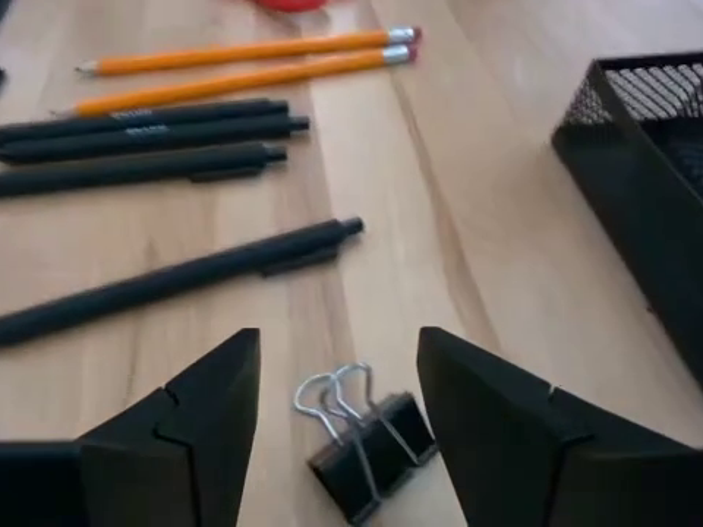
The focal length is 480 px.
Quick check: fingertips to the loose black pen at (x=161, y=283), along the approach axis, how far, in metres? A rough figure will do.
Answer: roughly 0.06 metres
